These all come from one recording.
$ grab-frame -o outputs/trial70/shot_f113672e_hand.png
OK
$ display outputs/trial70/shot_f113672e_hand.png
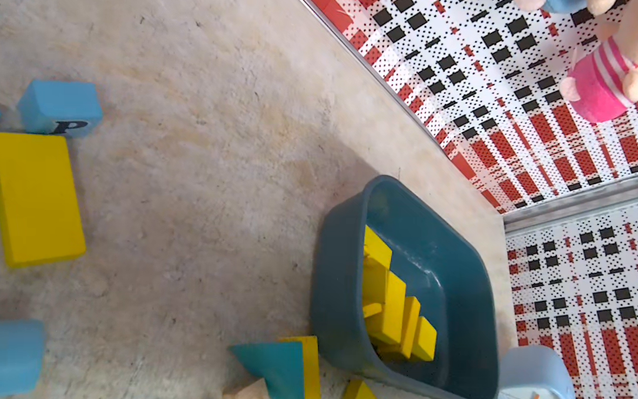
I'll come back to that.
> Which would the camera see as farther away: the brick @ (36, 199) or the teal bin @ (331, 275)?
My answer is the teal bin.
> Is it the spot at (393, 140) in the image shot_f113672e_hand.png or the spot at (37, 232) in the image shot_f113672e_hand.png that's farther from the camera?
My answer is the spot at (393, 140) in the image shot_f113672e_hand.png.
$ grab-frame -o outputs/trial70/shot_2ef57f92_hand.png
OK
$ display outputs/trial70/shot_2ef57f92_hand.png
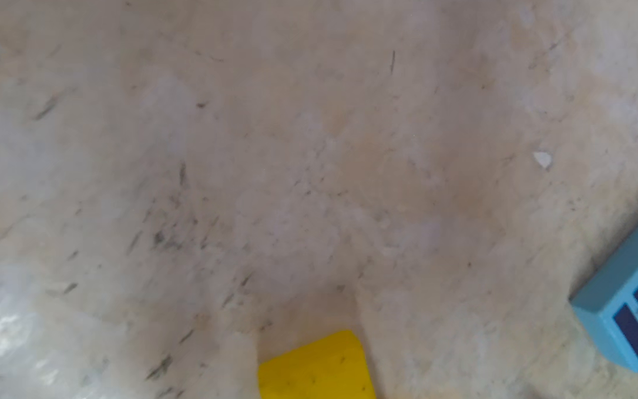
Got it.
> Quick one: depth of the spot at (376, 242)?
Roughly 12.5 cm.
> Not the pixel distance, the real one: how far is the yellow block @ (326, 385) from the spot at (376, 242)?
Roughly 4.2 cm in a straight line.
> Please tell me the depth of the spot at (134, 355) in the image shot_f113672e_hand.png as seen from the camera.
Estimated at 23.2 cm.
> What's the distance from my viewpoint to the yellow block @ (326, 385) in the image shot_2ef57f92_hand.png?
The depth is 10.8 cm.
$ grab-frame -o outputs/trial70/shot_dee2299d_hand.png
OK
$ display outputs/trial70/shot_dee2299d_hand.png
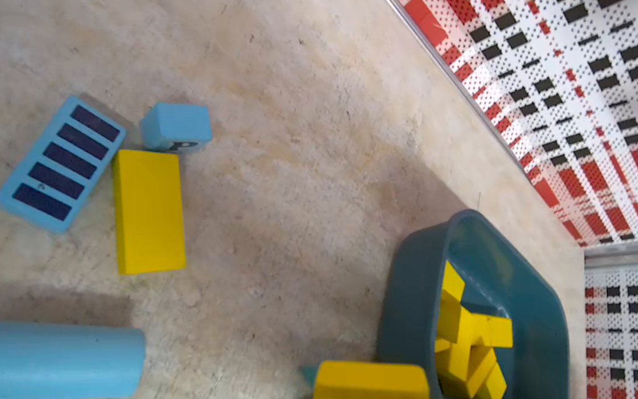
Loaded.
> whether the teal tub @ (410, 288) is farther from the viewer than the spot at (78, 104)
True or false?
true
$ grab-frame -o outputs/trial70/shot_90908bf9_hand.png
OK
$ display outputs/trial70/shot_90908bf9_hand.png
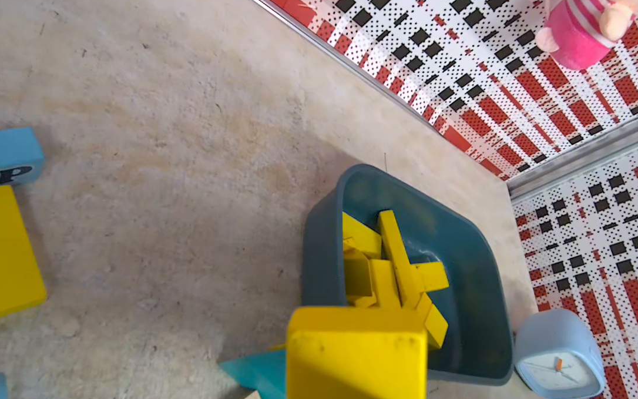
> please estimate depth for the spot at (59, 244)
Around 24.1 cm.
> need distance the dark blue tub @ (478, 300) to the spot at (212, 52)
37.4 cm or so.
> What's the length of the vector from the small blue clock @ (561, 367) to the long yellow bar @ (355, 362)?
Roughly 52.5 cm.
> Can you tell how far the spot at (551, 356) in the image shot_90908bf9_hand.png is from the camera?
Close to 46.9 cm.
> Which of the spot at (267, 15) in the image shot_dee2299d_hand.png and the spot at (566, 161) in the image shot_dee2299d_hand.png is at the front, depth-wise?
I'd say the spot at (267, 15) in the image shot_dee2299d_hand.png.
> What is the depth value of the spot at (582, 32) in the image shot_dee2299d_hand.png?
44.3 cm, roughly.
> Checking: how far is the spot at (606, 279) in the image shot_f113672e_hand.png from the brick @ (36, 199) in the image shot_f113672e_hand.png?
My estimate is 81.3 cm.
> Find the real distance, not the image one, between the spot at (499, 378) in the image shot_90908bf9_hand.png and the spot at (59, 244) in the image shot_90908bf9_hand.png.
That's roughly 37.8 cm.
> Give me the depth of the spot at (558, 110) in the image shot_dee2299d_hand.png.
54.2 cm.
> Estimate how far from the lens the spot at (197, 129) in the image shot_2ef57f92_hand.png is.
Its depth is about 11.4 cm.
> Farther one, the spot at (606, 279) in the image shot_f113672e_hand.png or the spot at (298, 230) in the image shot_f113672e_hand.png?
The spot at (606, 279) in the image shot_f113672e_hand.png, it's more distant.
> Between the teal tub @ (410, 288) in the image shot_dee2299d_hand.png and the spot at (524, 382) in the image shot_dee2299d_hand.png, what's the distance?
Around 23.4 cm, point to point.
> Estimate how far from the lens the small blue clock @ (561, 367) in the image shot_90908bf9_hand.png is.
Depth: 47.4 cm.
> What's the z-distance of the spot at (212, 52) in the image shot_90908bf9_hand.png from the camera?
37.6 cm or so.
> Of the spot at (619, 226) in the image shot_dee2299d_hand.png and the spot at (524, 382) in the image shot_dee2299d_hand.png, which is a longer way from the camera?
The spot at (619, 226) in the image shot_dee2299d_hand.png is farther.
